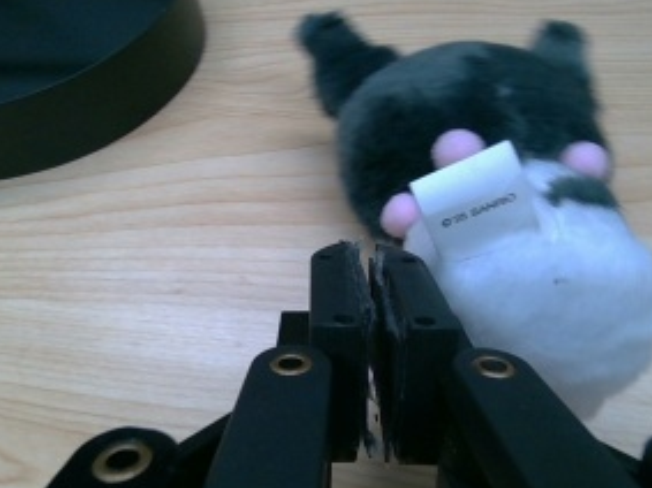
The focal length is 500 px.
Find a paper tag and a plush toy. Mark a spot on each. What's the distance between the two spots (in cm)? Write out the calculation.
Paper tag: at (473, 196), depth ≈ 8.1 cm
Plush toy: at (554, 295), depth ≈ 7.6 cm
Offset in the image plane ≈ 1.9 cm
Depth offset = 8.1 - 7.6 = 0.5 cm
Distance = √(offset in the image plane² + depth offset²) = √(1.9² + 0.5²) = 2.0 cm
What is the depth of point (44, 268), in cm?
16.0
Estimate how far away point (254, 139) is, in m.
0.18
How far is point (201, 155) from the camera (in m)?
0.18
